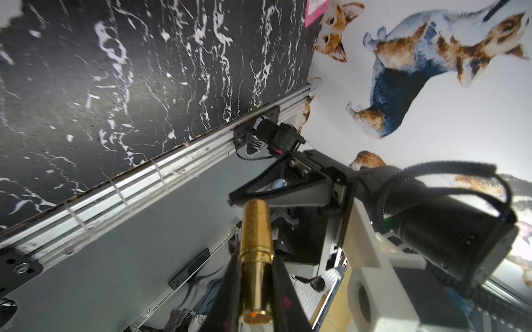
Q: Could you estimate how far the gold bullet-shaped cap at (x=253, y=273) is from the fingertips of the gripper? In cm, please. Number only.
A: 0.9
